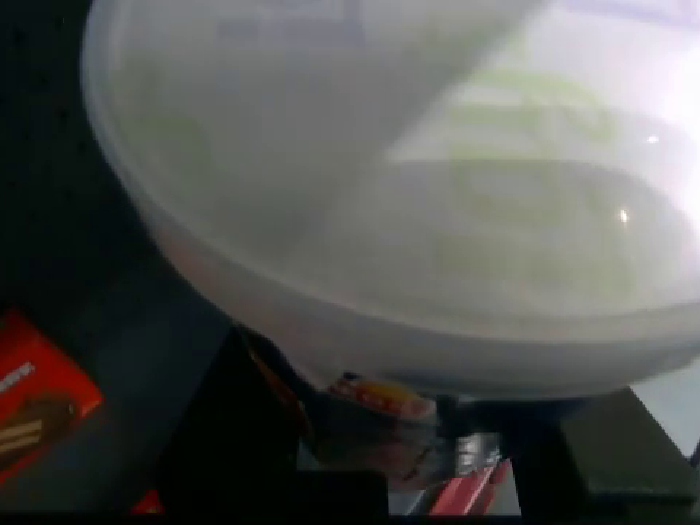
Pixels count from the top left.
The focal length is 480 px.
Q: what depth is the spot at pixel (79,282) at
Options: 7.2 inches | 3.6 inches | 14.5 inches
A: 14.5 inches
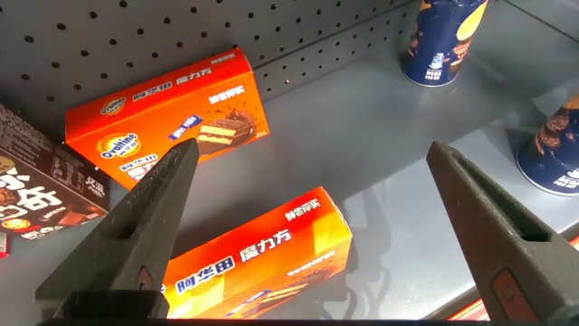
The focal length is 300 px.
Q: what depth is the spot at pixel (496,247) at
Options: 1.8 inches | 3.2 inches
A: 3.2 inches
